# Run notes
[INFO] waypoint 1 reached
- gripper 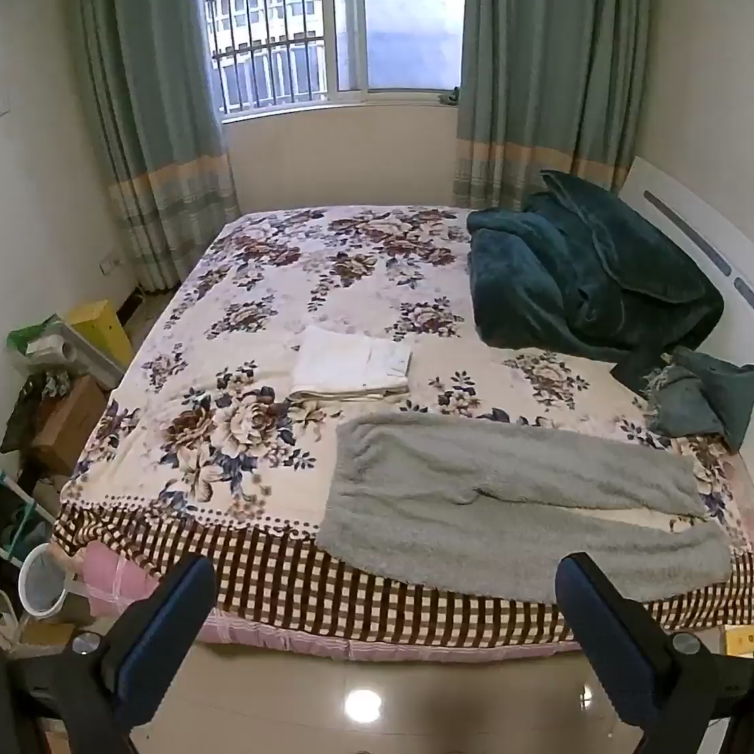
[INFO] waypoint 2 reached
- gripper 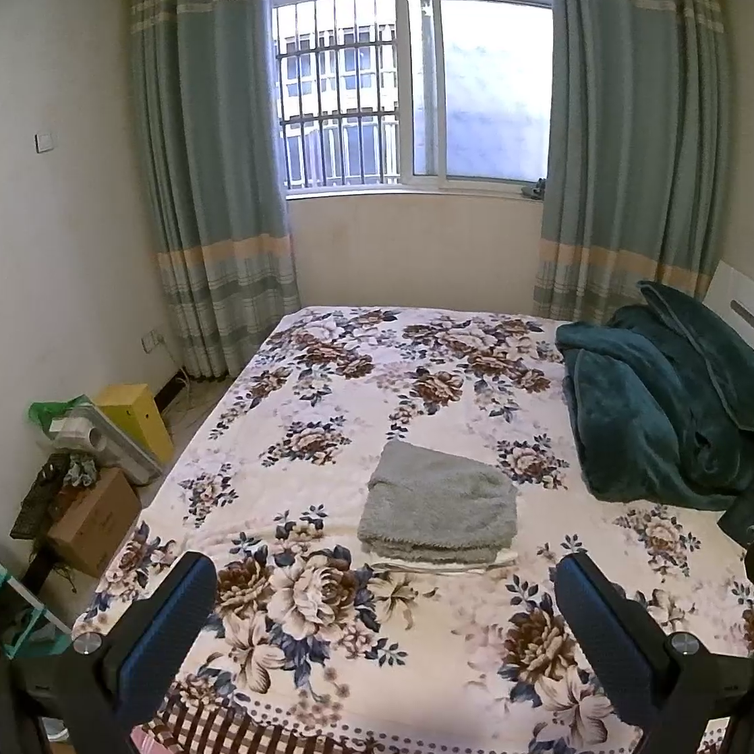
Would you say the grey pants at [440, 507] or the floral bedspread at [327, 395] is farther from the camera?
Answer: floral bedspread
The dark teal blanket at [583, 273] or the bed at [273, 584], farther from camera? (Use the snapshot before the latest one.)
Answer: dark teal blanket
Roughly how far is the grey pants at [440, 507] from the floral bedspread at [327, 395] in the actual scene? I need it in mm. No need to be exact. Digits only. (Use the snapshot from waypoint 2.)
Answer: 575
